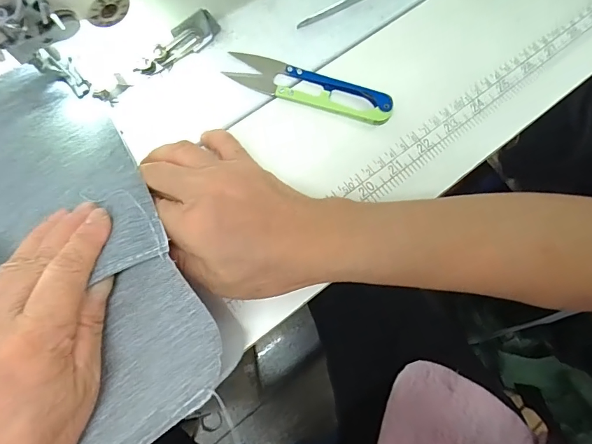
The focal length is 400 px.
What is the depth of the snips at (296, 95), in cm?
28.2
